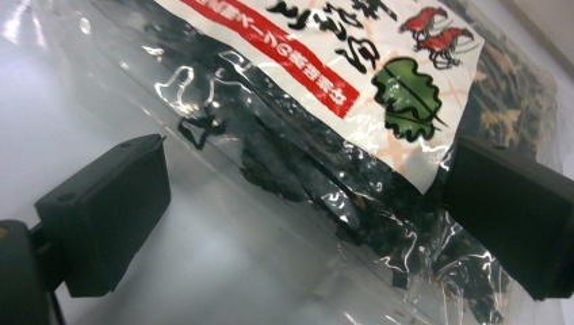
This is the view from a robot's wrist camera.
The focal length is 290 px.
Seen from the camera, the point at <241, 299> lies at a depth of 9 centimeters.
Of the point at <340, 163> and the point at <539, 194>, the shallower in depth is the point at <539, 194>.
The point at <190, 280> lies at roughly 9 centimeters from the camera.
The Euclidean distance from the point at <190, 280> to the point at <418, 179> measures 8 centimeters.
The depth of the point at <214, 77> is 9 centimeters.
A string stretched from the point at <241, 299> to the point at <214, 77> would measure 7 centimeters.
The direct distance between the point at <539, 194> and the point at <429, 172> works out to 3 centimeters.
